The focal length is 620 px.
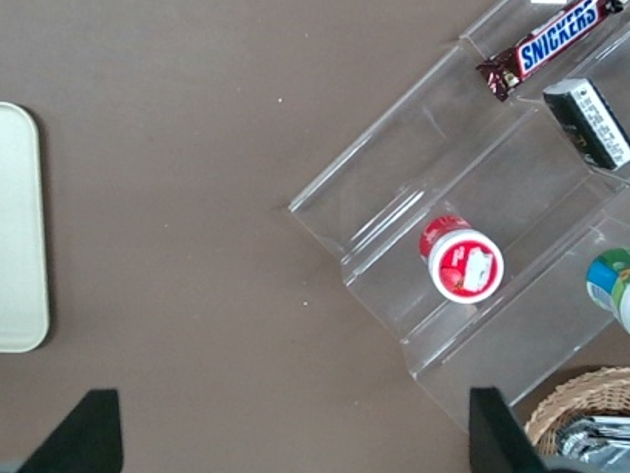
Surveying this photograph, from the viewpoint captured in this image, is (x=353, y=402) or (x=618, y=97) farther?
(x=353, y=402)

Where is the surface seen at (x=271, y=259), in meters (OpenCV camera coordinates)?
(-0.044, 0.023, 0.628)

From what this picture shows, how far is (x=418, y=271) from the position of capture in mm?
601

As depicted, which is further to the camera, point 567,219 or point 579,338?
point 567,219

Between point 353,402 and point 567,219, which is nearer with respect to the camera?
point 567,219

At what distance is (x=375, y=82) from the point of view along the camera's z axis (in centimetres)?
58.2

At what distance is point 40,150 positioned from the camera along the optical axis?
0.616m

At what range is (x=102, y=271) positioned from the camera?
0.643 m

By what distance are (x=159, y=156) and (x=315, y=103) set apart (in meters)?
0.164

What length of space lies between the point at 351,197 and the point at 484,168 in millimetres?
133

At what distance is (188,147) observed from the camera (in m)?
0.608

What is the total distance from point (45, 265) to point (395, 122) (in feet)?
1.257

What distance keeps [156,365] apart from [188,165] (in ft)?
0.708

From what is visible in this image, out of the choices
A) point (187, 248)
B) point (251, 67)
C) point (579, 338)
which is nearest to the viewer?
point (579, 338)

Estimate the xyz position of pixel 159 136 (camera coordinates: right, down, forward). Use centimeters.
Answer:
(-15.4, -10.0, 60.7)

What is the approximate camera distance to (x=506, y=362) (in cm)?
54.9

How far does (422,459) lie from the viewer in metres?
0.671

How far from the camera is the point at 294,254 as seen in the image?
2.054 feet

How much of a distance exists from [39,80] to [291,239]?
0.292m

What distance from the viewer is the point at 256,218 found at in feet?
2.034

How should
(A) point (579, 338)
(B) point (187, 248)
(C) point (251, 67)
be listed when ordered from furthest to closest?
(B) point (187, 248) → (C) point (251, 67) → (A) point (579, 338)

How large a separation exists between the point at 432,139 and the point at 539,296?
0.578 feet

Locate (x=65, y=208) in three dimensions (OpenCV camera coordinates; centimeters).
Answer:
(-25.2, -2.9, 62.9)
